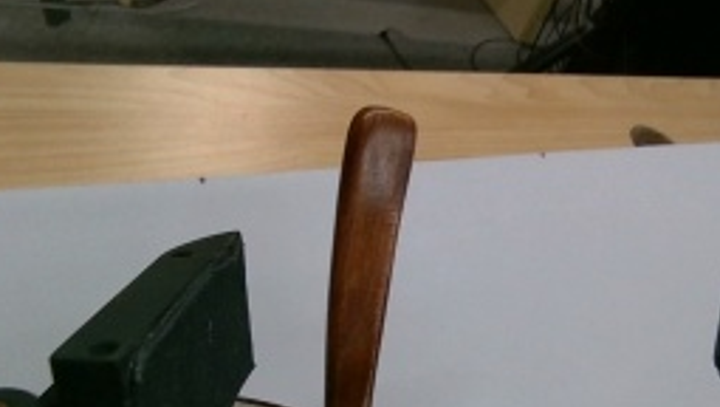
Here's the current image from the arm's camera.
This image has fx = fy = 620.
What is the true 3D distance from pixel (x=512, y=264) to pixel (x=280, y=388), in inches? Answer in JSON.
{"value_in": 5.2}

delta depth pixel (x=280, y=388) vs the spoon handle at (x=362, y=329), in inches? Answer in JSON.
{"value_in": 3.5}

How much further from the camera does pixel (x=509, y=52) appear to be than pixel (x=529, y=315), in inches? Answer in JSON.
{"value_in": 67.3}

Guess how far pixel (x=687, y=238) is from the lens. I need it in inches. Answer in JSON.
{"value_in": 13.8}

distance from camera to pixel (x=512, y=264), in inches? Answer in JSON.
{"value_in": 11.6}

